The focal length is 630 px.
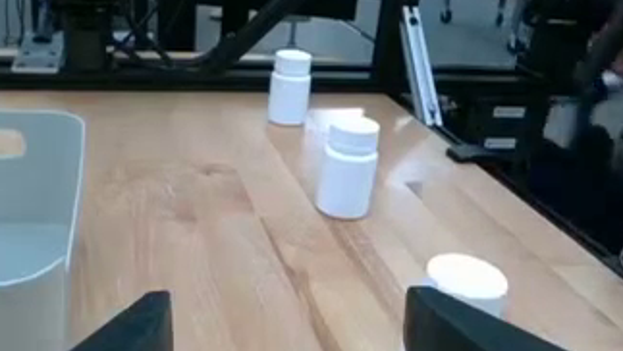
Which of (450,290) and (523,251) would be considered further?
(523,251)

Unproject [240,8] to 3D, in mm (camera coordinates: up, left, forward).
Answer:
(323, 143, 1216)

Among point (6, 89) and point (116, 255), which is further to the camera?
point (6, 89)

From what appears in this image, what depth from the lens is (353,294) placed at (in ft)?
1.309

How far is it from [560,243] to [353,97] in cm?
35.3

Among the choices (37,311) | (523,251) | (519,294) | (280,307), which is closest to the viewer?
(37,311)

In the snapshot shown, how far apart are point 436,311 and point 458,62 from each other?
0.873 m

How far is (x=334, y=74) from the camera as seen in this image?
817 millimetres

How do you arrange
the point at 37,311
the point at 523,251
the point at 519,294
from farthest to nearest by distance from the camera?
the point at 523,251
the point at 519,294
the point at 37,311

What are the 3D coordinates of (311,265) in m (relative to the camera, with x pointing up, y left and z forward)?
(-0.060, 0.002, 0.421)

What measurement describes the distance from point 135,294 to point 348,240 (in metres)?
0.164

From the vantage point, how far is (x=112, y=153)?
1.799 feet

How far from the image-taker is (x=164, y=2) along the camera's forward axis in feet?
4.047

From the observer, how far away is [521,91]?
87.6cm

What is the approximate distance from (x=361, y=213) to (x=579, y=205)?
0.682 feet

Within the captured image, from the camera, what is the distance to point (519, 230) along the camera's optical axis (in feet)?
1.676

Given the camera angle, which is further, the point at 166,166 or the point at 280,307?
the point at 166,166

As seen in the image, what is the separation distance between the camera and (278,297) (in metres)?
0.383

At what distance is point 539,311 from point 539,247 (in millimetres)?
89

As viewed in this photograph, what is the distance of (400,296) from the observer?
0.404 meters

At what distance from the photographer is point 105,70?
2.333 ft

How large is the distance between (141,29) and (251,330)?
1.632 feet

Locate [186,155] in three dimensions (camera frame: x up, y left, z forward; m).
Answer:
(0.018, 0.116, 0.563)
